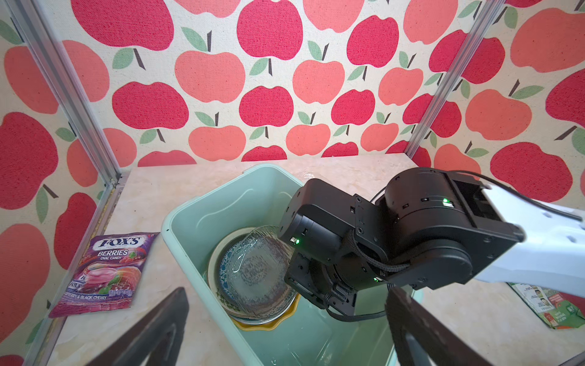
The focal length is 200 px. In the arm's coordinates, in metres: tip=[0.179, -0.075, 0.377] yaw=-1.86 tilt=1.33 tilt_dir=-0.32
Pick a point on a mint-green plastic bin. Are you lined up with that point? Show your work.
Mint-green plastic bin: pixel (177, 247)
Going straight down, the gripper lands: below the image
Error right in the image ≈ -0.137 m
Error up in the image ≈ 0.129 m
Image right, in the arm's axes = (cos(yaw), sin(yaw)) = (cos(-1.86), sin(-1.86)) = (-0.285, -0.958)
Image up, in the arm's axes = (-sin(yaw), cos(yaw)) = (0.958, -0.285)
Move = error right * image right + error up * image up = -0.137 * (-0.285, -0.958) + 0.129 * (0.958, -0.285) = (0.163, 0.094) m
New position = tip + move = (0.179, -0.075) + (0.163, 0.094) = (0.342, 0.019) m
Length of the move = sqrt(0.163^2 + 0.094^2) = 0.188 m
Lined up (within 0.02 m)? 0.188 >= 0.02, so no
